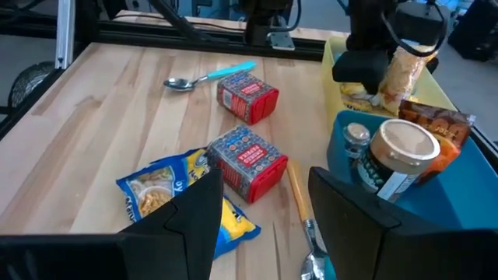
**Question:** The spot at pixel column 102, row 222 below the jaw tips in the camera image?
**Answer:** yes

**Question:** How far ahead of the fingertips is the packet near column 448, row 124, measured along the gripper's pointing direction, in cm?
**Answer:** roughly 19.3 centimeters

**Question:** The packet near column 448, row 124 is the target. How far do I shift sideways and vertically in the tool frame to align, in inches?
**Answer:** right 9.1 inches, then down 1.3 inches

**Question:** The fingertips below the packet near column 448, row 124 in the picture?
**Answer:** yes

